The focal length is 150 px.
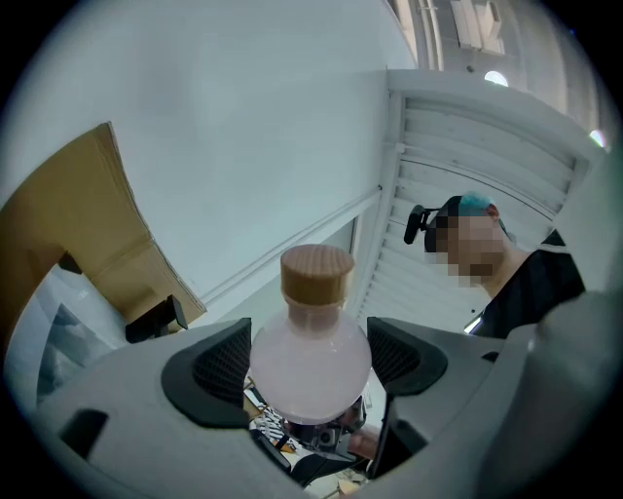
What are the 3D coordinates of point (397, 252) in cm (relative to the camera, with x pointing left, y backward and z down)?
(-124.5, -193.3, 8.0)

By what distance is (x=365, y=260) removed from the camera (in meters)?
2.095

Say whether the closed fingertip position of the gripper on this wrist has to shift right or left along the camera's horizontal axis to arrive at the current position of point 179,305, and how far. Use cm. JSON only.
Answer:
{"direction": "left", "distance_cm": 34.8}

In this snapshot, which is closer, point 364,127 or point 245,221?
point 245,221

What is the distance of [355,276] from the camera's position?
232.7cm

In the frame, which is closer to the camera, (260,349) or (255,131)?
(260,349)

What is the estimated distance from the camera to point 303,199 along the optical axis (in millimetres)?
678

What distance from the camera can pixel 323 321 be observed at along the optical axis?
0.203 ft

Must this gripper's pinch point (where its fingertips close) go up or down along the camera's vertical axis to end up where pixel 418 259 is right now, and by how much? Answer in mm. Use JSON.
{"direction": "down", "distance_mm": 118}

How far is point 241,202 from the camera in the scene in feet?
1.482

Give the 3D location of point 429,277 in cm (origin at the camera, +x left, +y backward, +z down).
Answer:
(-168.6, -173.4, 42.6)

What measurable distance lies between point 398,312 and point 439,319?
73.4cm

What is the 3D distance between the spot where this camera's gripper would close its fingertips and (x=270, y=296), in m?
1.042

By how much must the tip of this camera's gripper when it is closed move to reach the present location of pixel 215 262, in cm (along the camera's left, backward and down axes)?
(33.4, -34.0, -0.1)

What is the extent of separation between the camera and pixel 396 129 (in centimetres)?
107.0

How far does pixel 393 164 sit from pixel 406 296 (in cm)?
201.7

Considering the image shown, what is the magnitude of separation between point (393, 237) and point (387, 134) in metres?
1.276

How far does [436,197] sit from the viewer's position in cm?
129.1

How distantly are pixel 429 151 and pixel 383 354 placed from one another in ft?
6.276

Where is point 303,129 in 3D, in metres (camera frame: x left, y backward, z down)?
(0.032, -0.506, -0.484)

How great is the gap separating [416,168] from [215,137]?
1.820 meters

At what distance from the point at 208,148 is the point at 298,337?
477 millimetres

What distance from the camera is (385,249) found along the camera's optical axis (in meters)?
2.039

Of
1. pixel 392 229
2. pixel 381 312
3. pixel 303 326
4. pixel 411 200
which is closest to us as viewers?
pixel 303 326

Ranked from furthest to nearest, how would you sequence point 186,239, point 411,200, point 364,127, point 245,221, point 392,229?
point 392,229 → point 411,200 → point 364,127 → point 245,221 → point 186,239

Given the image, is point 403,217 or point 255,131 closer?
point 255,131

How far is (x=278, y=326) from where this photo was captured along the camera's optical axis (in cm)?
7.0
